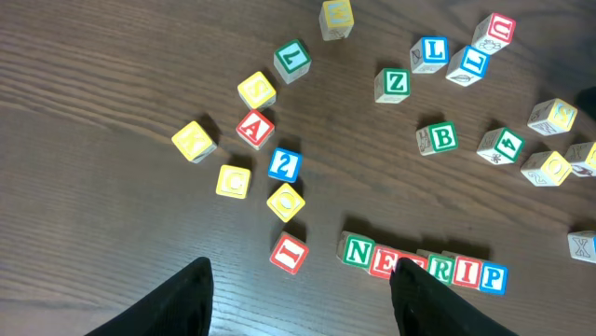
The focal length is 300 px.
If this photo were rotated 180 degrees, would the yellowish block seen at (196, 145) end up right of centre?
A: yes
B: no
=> A: yes
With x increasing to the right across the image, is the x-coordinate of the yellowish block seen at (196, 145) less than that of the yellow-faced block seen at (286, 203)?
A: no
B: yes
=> B: yes
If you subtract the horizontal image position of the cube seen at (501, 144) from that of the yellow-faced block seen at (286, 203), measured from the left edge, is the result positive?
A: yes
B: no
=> B: no
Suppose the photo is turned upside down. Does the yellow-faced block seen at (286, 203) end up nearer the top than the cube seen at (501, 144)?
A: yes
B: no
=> A: yes
